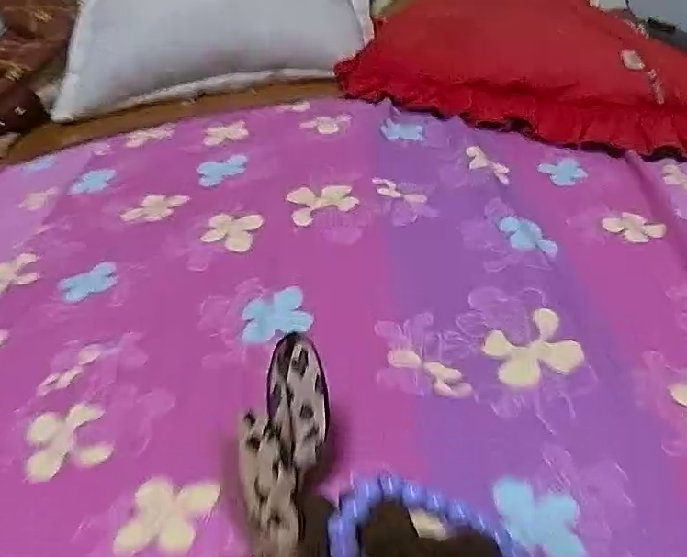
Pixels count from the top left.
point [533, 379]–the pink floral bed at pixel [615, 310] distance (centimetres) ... 7.4
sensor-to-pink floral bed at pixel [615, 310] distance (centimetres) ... 27.4
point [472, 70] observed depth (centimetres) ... 48.5
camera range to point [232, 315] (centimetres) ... 28.6
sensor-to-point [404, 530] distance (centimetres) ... 16.0
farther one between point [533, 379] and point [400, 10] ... point [400, 10]
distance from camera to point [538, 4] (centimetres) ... 53.3
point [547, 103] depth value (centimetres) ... 45.0
